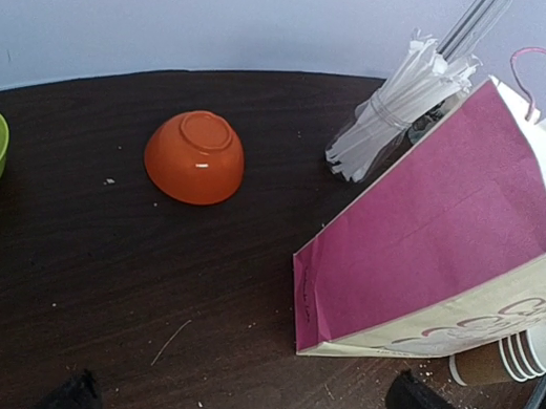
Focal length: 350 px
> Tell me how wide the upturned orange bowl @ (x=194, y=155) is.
about 0.109 metres
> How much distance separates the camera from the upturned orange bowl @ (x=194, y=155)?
about 0.347 metres
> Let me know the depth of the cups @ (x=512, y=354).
about 0.285 metres
